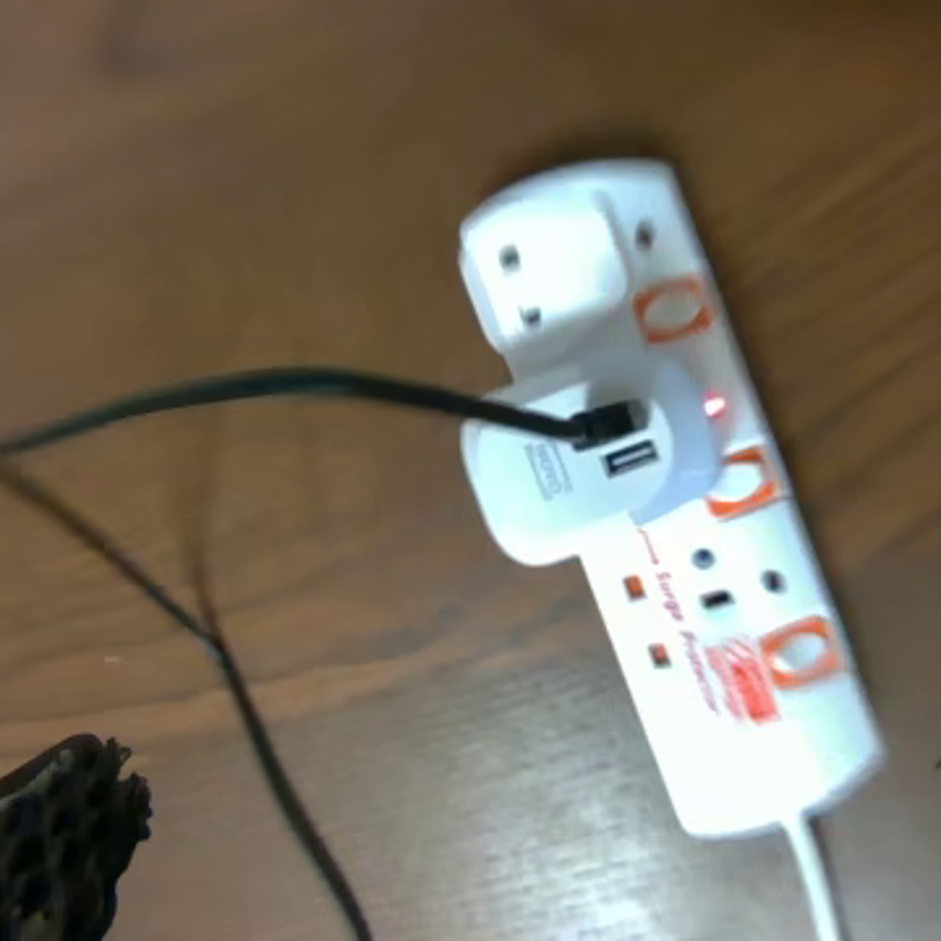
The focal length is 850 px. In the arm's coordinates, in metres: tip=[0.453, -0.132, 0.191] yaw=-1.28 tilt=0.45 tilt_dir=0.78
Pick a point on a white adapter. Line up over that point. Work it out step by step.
White adapter: at (665, 505)
Going straight down, the gripper lands at: (642, 565)
Offset right in the picture ≈ 0.008 m
Offset up in the picture ≈ 0.021 m
Picture right, in the arm's axes = (cos(yaw), sin(yaw)) = (cos(-1.28), sin(-1.28)) = (0.287, -0.958)
Picture up, in the arm's axes = (-sin(yaw), cos(yaw)) = (0.958, 0.287)
Move = offset right · picture right + offset up · picture up = 0.008 · (0.287, -0.958) + 0.021 · (0.958, 0.287) = (0.022, -0.002) m
Goal = tip + move = (0.453, -0.132) + (0.022, -0.002) = (0.475, -0.134) m
Length of the move = √(0.022² + (-0.002)²) = 0.022 m
Lined up already (within 0.02 m)? 0.022 ≥ 0.02, so no
